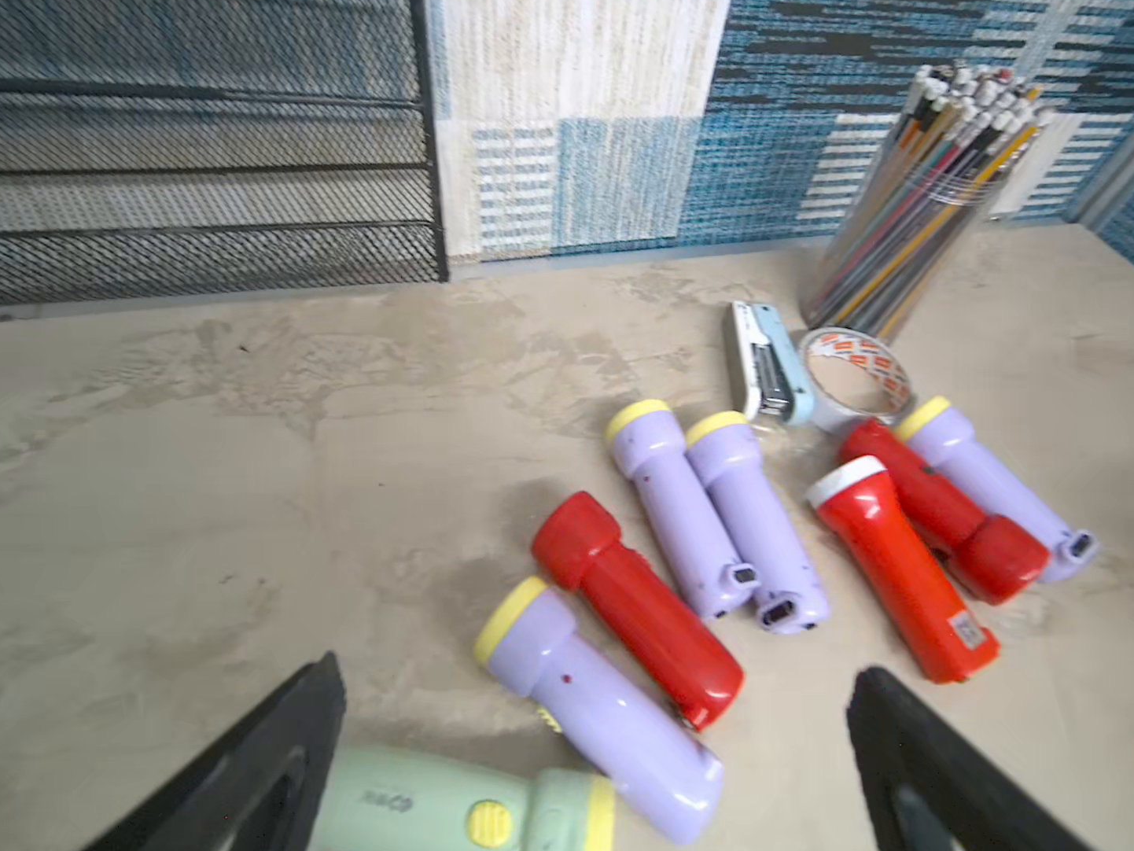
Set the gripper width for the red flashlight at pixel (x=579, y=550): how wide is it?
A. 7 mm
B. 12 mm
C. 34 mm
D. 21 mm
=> C
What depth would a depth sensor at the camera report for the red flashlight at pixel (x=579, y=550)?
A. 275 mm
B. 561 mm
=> A
